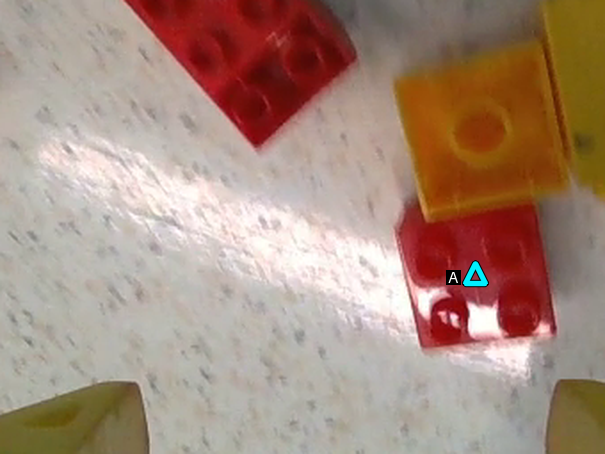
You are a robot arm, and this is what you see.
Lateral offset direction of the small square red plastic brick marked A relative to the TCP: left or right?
right
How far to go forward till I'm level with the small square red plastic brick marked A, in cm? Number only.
6.3
